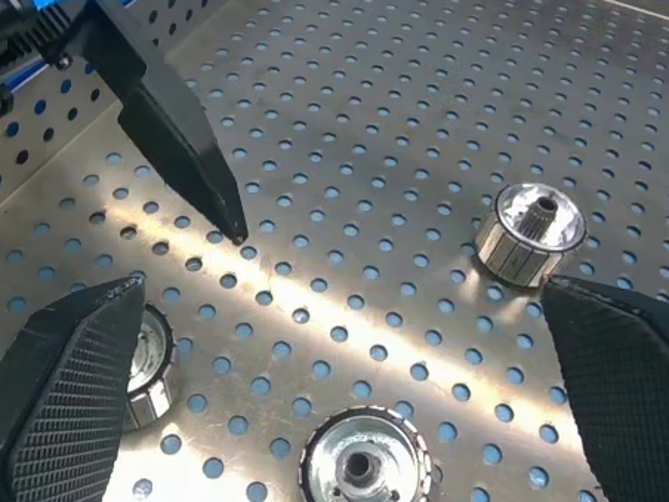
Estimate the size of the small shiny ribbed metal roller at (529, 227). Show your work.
Physical size: about 4.7 cm
Edges: (488, 269), (564, 194)
Size in the image = sqrt((564 - 488)^2 + (269 - 194)^2) = 107 px
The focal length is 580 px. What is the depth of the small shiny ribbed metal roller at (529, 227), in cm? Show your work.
Depth = focal length * physical size / size in the image = 580 * 4.7 / 107 = 25.5 cm
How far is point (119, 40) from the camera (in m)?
0.163
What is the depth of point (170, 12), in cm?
33.3
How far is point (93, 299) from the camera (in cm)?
8.6
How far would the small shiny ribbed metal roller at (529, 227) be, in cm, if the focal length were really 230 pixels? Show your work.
Depth = focal length * physical size / size in the image = 230 * 4.7 / 107 = 10.1 cm
